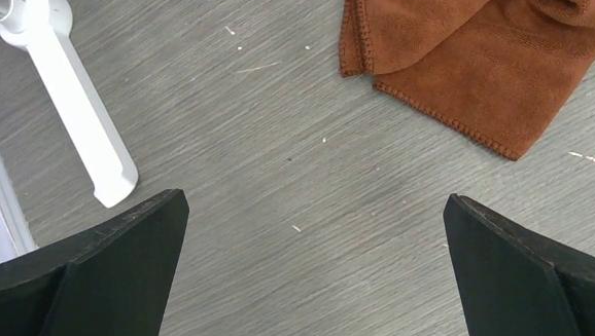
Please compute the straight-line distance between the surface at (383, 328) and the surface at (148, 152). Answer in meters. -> My estimate is 0.233 meters.
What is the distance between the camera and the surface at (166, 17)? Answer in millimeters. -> Depth: 376 millimeters.
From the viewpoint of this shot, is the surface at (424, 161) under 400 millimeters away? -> yes
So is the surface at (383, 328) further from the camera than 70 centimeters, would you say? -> no
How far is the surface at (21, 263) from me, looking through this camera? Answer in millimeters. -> It's about 90 millimeters away.
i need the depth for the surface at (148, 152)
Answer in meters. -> Looks like 0.377 meters.
